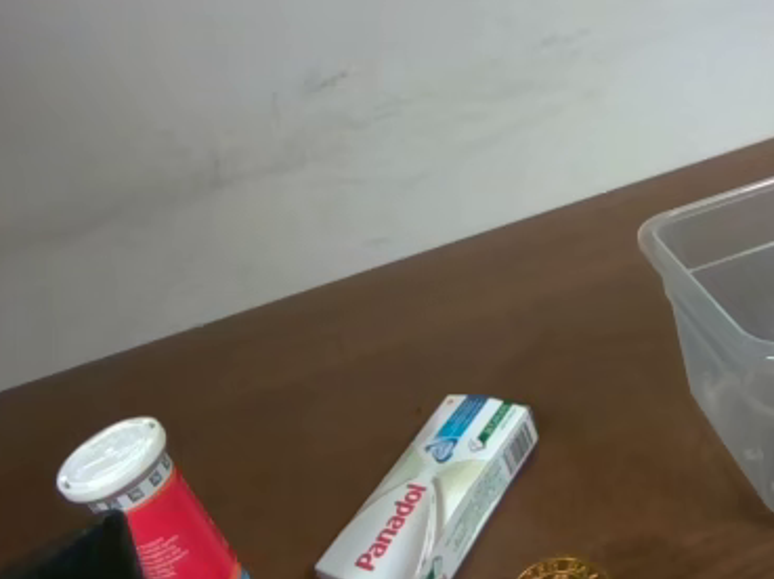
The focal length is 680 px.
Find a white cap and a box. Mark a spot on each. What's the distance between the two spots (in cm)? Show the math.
White cap: at (110, 460), depth ~ 20.2 cm
Box: at (391, 563), depth ~ 28.7 cm
Gap across the image ~ 9.7 cm
Depth gap = 28.7 - 20.2 = 8.5 cm
Distance = sqrt(gap across the image**2 + depth gap**2) = sqrt(9.7**2 + 8.5**2) = 12.9 cm
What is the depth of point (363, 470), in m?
0.386
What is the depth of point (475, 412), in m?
0.354
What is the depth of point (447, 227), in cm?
62.0
